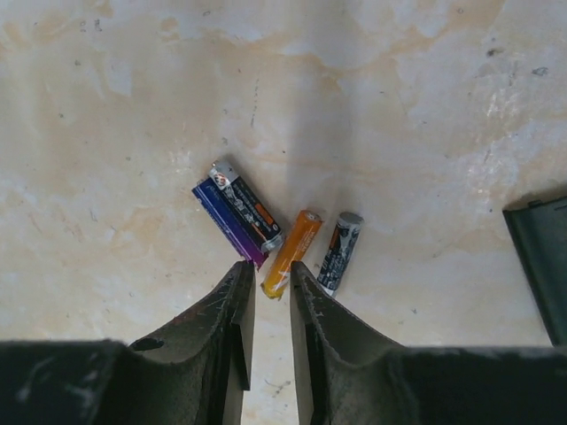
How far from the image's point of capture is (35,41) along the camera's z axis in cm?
15.9

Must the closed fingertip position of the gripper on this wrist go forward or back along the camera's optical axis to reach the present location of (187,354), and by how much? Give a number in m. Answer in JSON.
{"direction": "back", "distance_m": 0.086}

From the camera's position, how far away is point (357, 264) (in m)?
0.165

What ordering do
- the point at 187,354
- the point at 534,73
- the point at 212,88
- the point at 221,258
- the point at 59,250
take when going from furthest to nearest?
the point at 59,250 > the point at 221,258 > the point at 212,88 > the point at 534,73 > the point at 187,354

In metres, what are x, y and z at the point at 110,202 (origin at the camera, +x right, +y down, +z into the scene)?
(-0.083, -0.005, 0.183)

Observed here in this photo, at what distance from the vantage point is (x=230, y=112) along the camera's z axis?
0.497ft

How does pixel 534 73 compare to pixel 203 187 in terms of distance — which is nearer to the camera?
pixel 534 73

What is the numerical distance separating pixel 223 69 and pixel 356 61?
0.050 m

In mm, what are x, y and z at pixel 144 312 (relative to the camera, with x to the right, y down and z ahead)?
(-75, 54, 206)

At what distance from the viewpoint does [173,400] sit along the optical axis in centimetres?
4.9

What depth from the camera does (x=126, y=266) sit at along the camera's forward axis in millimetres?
196

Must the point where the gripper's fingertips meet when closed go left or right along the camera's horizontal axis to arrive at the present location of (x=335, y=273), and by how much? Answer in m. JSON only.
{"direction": "right", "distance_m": 0.027}

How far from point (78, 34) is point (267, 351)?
0.550 ft

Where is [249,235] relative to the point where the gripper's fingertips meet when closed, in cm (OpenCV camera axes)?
(-0.9, -1.1, 1.5)

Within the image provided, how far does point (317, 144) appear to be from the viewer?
149 millimetres

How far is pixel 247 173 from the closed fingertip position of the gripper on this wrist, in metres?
0.040

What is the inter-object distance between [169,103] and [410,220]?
10.8cm

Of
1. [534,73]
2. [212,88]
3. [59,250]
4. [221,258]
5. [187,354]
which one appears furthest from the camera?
[59,250]

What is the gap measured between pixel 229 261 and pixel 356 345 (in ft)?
0.379

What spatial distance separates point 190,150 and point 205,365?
0.382ft

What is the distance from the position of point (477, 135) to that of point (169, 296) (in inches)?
6.23

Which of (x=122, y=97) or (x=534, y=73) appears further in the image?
(x=122, y=97)

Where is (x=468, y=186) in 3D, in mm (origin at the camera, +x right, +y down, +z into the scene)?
(68, -10, 142)

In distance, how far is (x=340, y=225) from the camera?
0.498 ft

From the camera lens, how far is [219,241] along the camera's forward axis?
177 mm

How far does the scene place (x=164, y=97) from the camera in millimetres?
156

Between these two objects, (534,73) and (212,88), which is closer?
(534,73)
